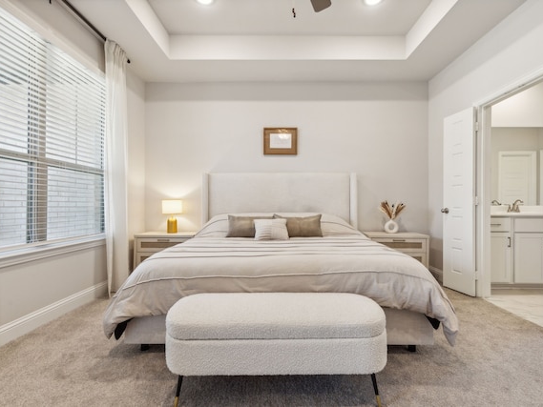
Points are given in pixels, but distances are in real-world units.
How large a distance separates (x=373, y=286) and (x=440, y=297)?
1.29 ft

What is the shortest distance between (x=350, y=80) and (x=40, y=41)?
3.38 metres

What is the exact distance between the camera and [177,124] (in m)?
4.28

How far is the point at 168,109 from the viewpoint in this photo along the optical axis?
4.27 meters

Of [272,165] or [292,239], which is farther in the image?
[272,165]

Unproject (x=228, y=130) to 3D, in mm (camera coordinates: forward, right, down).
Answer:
(4252, -585, -1007)

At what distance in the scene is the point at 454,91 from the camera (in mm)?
3606

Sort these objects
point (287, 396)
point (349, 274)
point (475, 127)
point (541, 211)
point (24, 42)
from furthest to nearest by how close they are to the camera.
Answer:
point (541, 211), point (475, 127), point (24, 42), point (349, 274), point (287, 396)

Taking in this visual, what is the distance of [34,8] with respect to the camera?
98.1 inches

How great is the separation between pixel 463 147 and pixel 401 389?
9.00 ft

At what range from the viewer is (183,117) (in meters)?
4.27

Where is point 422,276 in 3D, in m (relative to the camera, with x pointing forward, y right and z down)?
(1.85, 0.92, 0.45)

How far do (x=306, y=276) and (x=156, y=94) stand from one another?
357cm

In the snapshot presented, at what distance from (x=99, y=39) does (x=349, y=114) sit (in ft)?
10.0

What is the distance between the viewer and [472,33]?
3.03 m

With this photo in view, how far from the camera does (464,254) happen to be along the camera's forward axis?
3313 mm

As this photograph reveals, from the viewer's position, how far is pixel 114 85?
339 centimetres

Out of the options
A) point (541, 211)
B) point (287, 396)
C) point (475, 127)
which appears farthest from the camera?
point (541, 211)

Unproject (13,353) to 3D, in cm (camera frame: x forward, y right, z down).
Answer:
(208, -169, 99)

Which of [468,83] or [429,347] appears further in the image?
[468,83]

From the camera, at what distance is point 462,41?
3179mm

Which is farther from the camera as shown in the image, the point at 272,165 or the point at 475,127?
the point at 272,165

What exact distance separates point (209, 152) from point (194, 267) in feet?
8.52
